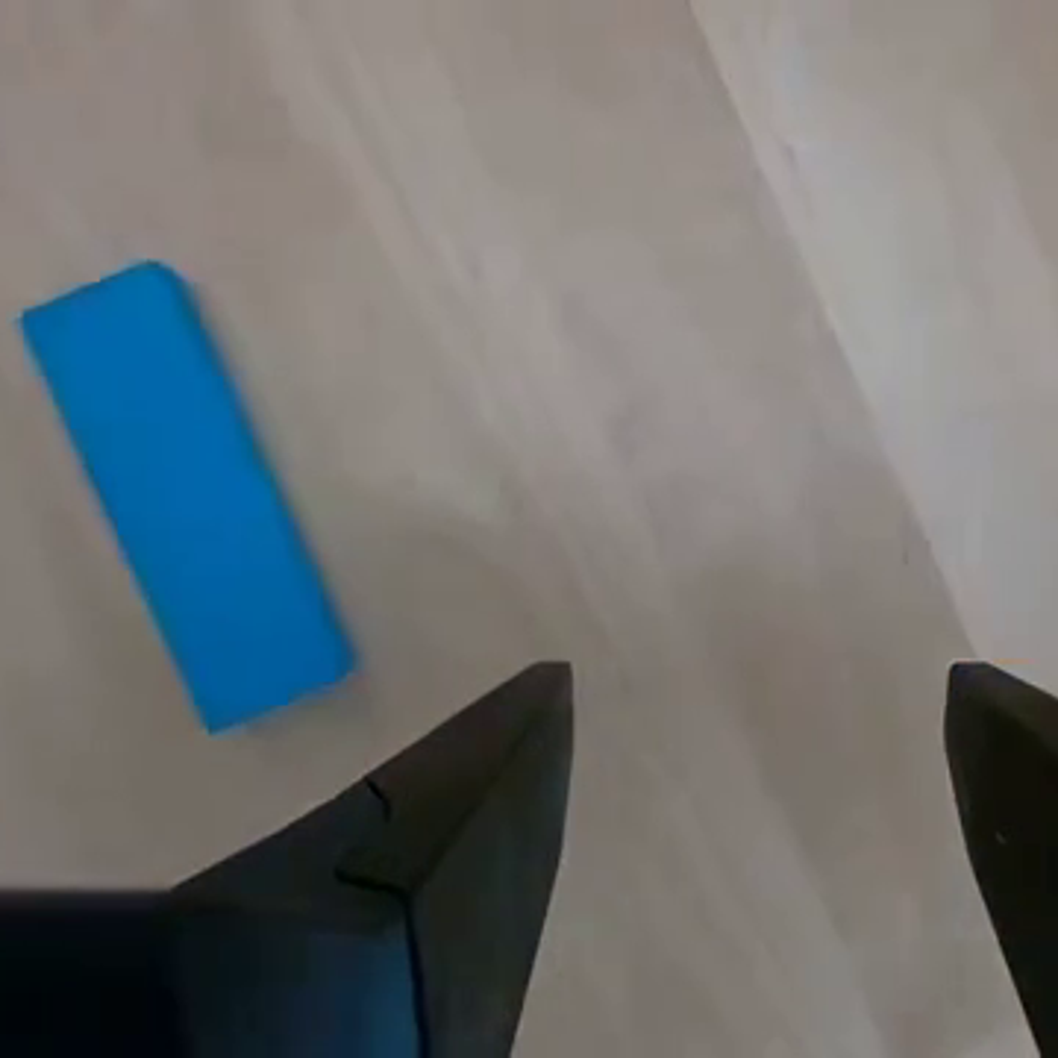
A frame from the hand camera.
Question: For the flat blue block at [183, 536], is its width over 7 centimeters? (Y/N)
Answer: N.

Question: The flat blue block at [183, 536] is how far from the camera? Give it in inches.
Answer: 6

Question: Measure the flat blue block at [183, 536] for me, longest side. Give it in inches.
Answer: 3

